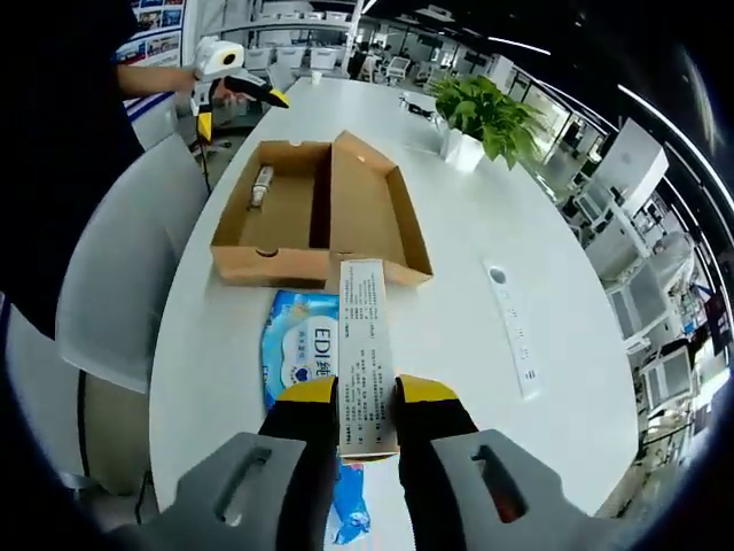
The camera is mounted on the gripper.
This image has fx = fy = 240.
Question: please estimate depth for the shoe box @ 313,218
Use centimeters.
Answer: 43.0 centimeters from the camera.

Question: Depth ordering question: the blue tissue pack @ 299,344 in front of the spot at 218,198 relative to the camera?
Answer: yep

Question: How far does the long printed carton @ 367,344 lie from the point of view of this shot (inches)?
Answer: Maybe 4.8 inches.

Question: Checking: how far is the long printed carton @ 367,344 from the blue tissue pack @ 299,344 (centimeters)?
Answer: Somewhere around 17.1 centimeters.

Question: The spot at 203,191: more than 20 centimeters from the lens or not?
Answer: yep

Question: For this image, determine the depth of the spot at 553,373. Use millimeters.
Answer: Around 338 millimeters.

